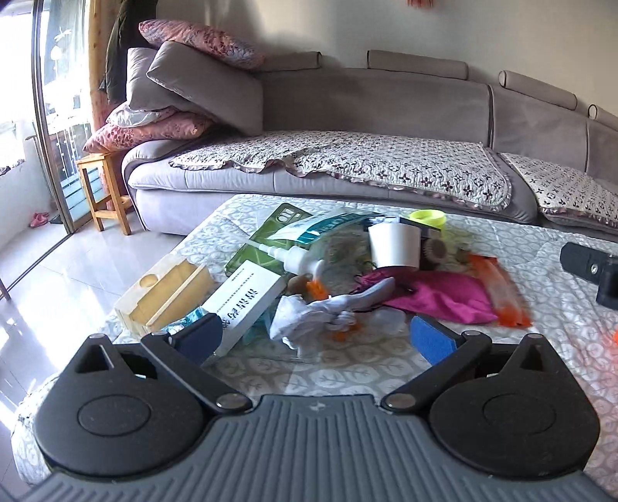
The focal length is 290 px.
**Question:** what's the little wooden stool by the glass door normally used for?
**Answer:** it's normally used for sitting on.

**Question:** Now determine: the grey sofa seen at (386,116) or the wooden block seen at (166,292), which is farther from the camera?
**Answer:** The grey sofa

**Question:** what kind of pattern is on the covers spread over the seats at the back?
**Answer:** they have a small dark print scattered over a pale background.

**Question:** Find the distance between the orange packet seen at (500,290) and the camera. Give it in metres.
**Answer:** 0.212 metres

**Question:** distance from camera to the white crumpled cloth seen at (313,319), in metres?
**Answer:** 0.174 metres

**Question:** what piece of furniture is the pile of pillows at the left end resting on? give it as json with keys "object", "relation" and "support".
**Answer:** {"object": "pile of pillows", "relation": "on", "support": "grey sofa"}

